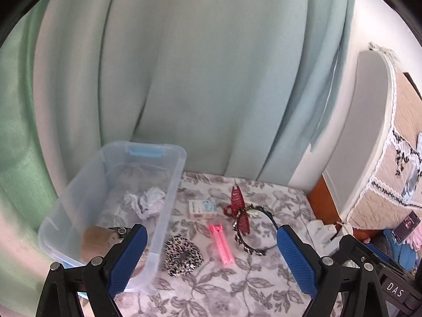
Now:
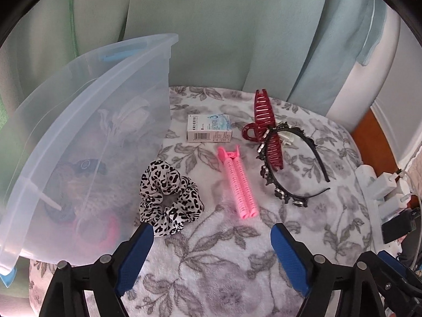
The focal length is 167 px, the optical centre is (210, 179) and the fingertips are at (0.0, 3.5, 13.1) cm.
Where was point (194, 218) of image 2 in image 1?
[198, 265]
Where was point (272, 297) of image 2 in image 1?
[246, 306]
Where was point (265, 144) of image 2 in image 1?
[237, 220]
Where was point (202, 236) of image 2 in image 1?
[203, 275]
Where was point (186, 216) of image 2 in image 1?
[195, 264]
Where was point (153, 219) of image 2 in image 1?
[175, 266]
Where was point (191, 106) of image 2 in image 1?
[188, 190]
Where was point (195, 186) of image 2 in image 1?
[198, 248]
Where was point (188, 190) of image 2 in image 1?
[194, 250]
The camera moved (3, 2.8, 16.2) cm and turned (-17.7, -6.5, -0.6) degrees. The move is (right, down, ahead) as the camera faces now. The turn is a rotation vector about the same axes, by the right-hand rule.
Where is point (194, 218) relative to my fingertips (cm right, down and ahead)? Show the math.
In image 1: (198, 265)
Lens distortion: too large to triangulate
Depth by eye ~ 18.9 cm
Right of the camera = (x - centre x) * depth / focal length = (194 - 210) * 18.9 / 167 = -1.8 cm
Down from the camera = (y - centre y) * depth / focal length = (218 - 179) * 18.9 / 167 = 4.4 cm
From the fingertips = (right, down, depth) - fingertips = (-1.8, 4.4, 18.9) - (0.0, 3.5, 13.1) = (-1.8, 0.9, 5.8) cm
Is that point where the fingertips would close? no
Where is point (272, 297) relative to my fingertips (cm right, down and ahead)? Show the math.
In image 1: (246, 306)
Lens distortion: too large to triangulate
Depth by eye ~ 14.6 cm
Right of the camera ~ 7.0 cm
Down from the camera ~ 13.4 cm
From the fingertips = (right, down, depth) - fingertips = (7.0, 13.4, 14.6) - (0.0, 3.5, 13.1) = (7.0, 9.9, 1.5) cm
Is that point where the fingertips would close? no
